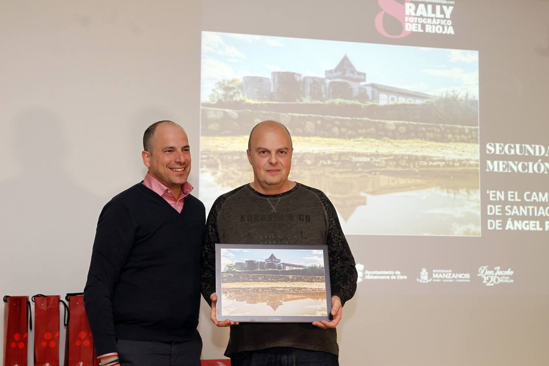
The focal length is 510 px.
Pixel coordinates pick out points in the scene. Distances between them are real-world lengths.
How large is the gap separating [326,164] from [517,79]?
180cm

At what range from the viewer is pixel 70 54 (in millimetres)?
3658

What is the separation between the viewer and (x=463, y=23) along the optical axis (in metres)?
4.15

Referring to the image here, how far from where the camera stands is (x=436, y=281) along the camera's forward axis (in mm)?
3936

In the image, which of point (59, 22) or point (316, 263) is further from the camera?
point (59, 22)

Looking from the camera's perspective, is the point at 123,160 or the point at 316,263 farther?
the point at 123,160

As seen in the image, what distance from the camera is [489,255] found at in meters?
4.02

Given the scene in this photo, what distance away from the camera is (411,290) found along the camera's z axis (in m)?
3.91

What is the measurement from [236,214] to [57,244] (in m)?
1.98

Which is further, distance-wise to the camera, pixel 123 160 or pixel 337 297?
pixel 123 160

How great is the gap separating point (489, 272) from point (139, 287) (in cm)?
298

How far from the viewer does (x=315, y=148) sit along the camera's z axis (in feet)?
12.8

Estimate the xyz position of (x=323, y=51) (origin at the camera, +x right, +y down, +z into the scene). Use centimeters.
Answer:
(38, -103, 396)

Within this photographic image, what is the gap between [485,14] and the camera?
419cm

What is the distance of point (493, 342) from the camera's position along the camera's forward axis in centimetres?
398

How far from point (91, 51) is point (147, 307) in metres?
2.33

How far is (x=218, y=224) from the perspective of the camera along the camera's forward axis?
2.18 m

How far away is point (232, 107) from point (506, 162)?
2.25m

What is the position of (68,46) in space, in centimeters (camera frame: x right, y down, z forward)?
(-149, -98, 366)

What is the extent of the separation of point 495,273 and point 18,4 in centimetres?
412

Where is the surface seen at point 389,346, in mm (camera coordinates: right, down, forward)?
(879, 1252, 3881)
